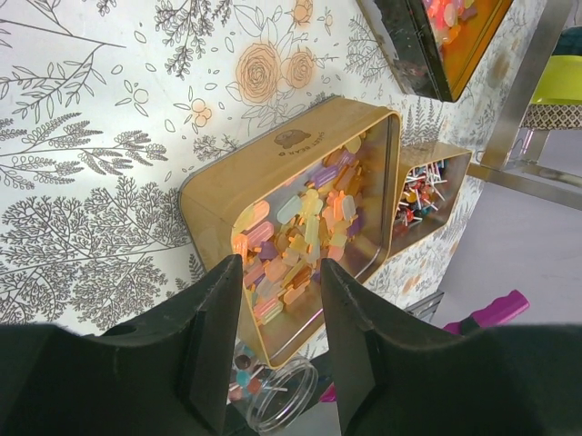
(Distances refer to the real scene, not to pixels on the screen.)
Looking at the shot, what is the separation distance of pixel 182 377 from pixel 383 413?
3.7 cm

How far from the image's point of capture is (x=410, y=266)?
25.67 inches

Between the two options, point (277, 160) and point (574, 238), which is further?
point (574, 238)

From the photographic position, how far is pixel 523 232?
78.8cm

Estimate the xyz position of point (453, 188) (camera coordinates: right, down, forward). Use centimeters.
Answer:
(24.5, -4.7, 51.3)

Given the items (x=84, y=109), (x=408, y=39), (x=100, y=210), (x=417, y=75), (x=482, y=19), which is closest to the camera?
(x=84, y=109)

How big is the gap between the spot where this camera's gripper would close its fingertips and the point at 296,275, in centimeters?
21.0

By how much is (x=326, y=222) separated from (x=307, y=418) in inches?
16.10

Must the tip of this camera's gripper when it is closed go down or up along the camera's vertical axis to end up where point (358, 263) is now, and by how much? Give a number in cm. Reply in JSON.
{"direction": "down", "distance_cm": 3.0}

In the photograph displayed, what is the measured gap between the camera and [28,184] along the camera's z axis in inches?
6.83

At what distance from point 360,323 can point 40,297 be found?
0.650ft

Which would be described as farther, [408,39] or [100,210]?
[408,39]

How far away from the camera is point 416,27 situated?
0.27 metres

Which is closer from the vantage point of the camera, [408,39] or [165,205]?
[165,205]

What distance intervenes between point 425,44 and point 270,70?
13.6 cm

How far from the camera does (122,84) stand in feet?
0.61

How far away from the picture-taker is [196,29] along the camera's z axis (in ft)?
0.66

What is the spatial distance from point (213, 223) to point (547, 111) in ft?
2.08

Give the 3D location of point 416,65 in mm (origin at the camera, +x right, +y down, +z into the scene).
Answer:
(122, -142, 323)

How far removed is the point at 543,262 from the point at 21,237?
91.7cm

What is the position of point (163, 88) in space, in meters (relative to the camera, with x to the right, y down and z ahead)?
(-0.068, -0.075, 0.201)

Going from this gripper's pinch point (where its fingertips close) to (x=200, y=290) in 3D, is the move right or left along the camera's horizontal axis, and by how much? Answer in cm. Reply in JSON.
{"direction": "left", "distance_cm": 2.2}

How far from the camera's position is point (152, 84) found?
196 mm

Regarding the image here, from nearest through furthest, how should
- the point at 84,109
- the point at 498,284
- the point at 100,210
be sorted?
the point at 84,109, the point at 100,210, the point at 498,284

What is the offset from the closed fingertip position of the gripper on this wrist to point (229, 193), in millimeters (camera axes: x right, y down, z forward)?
(-31, -35, 67)

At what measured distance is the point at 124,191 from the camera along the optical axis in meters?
0.21

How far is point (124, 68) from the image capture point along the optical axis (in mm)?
183
